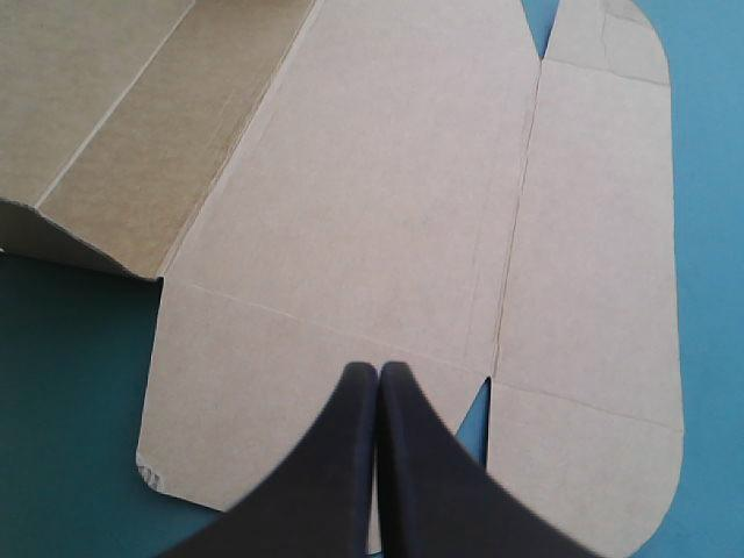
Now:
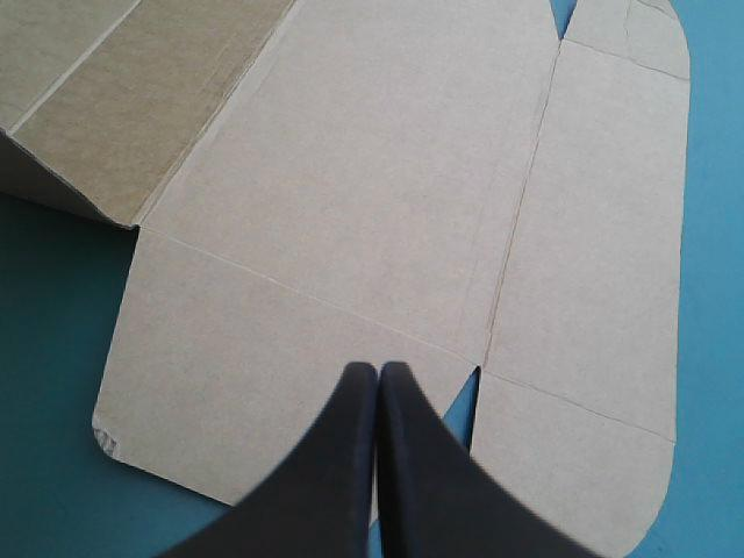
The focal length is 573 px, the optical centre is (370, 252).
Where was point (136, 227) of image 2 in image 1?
[160, 279]
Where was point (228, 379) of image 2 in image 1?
[255, 410]
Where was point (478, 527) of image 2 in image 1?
on the gripper
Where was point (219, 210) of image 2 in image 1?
[234, 255]
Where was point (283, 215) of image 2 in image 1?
[293, 253]
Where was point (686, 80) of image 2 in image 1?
[666, 85]
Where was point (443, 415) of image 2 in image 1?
[458, 426]
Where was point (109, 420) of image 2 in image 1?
[151, 457]
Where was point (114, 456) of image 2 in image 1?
[158, 489]
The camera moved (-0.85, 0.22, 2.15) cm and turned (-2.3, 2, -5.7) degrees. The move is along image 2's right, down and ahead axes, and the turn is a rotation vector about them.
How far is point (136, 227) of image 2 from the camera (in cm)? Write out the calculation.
Same point in image 1: (160, 279)
Lens distortion: small
Corrected for the turn = (160, 279) rotated by (2.3, -2, 5.7) degrees = (137, 234)
Disparity in y = 234 - 227 = 7 px, too small to triangulate
Depth by eye: about 29.7 cm
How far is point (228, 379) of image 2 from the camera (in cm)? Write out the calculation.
Same point in image 1: (255, 410)
Lens distortion: small
Corrected for the turn = (255, 410) rotated by (2.3, -2, 5.7) degrees = (221, 374)
Disparity in x = 221 - 228 = -7 px, too small to triangulate
Depth by eye: about 26.4 cm
